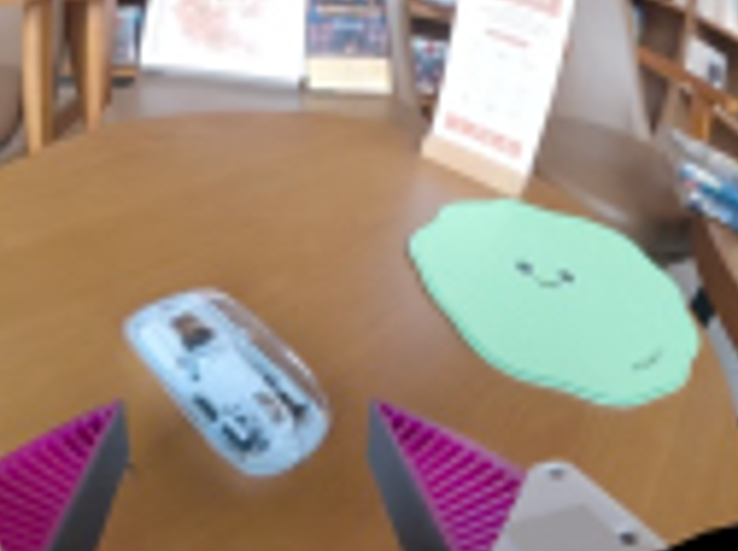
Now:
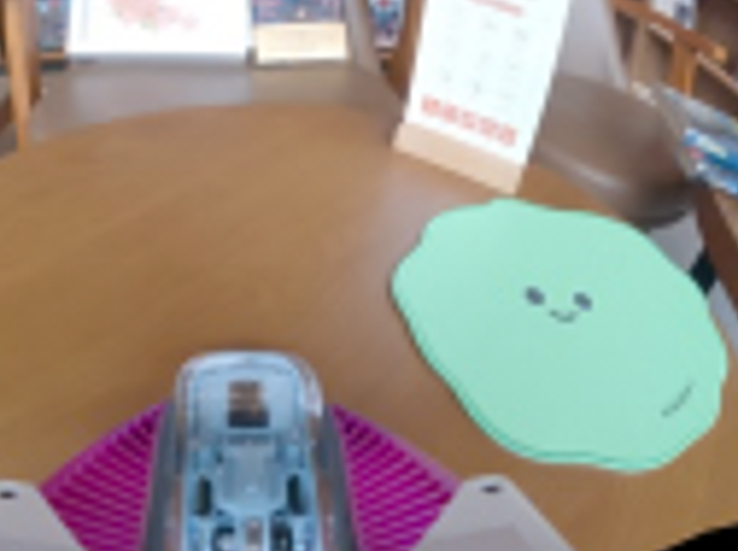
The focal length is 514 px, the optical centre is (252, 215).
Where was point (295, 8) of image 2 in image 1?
[346, 44]
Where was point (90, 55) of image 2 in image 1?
[159, 67]
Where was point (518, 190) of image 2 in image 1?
[521, 195]
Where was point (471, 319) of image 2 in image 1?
[470, 275]
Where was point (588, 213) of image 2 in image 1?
[579, 218]
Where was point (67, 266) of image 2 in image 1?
[153, 209]
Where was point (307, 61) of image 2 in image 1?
[353, 91]
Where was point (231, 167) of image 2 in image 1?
[286, 155]
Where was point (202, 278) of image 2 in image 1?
[260, 226]
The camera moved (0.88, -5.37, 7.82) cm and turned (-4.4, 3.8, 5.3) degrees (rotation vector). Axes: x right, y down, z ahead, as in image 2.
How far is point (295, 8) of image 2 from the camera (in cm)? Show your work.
Match in image 1: (346, 44)
Lens distortion: too large to triangulate
Depth by eye ≈ 79.6 cm
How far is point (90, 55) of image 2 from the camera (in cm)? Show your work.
Match in image 1: (159, 67)
Lens distortion: too large to triangulate
Depth by eye ≈ 77.8 cm
